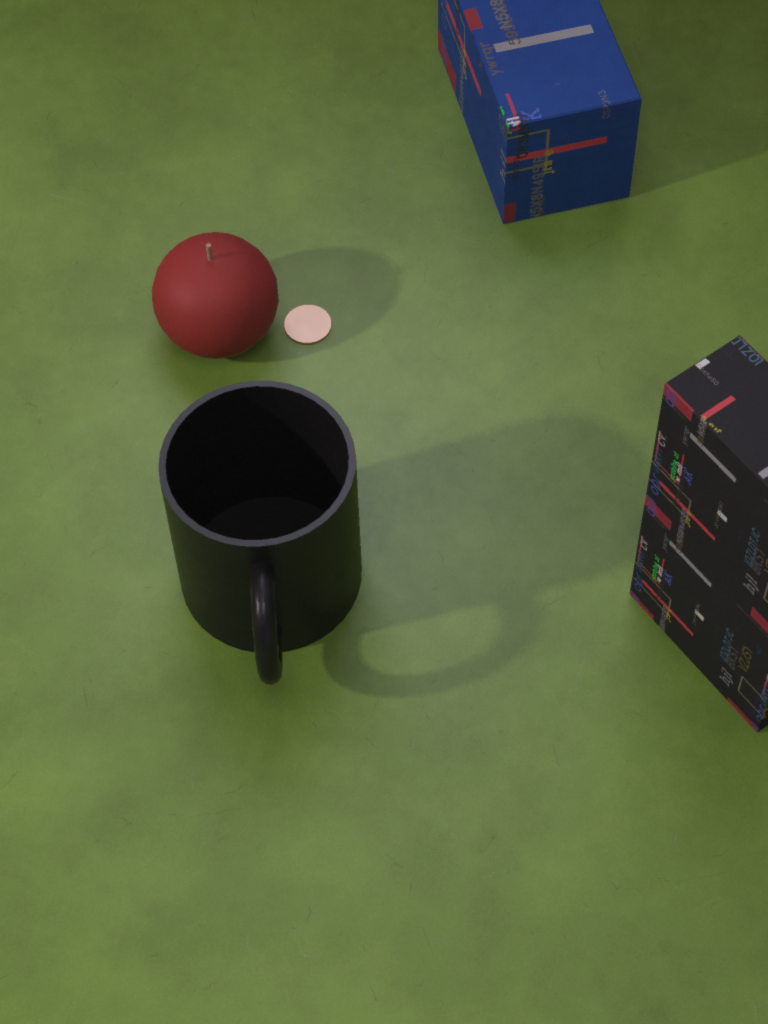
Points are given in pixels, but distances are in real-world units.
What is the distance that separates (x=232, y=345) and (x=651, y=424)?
202 millimetres

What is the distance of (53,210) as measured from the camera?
1077 millimetres

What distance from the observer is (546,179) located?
104.5 cm

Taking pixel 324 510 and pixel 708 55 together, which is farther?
pixel 708 55

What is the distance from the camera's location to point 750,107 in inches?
43.50

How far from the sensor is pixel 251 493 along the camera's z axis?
975 millimetres

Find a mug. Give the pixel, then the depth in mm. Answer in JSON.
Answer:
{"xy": [263, 491], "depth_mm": 975}

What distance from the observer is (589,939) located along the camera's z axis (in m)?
0.869

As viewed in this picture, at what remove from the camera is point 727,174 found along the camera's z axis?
108.1 cm

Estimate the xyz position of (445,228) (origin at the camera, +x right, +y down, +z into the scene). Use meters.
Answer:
(0.031, -0.143, 1.066)

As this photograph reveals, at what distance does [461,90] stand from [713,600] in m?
0.346

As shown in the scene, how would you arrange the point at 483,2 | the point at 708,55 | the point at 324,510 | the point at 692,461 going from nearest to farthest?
the point at 692,461, the point at 324,510, the point at 483,2, the point at 708,55

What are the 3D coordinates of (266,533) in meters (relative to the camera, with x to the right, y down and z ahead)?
(-0.054, 0.010, 0.969)

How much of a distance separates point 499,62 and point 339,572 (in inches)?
11.01

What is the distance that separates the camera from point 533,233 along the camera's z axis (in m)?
1.063

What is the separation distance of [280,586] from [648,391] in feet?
0.745

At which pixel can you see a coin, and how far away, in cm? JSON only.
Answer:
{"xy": [307, 324], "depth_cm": 103.4}

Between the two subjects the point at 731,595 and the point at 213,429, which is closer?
the point at 731,595

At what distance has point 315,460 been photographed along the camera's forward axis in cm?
94.0
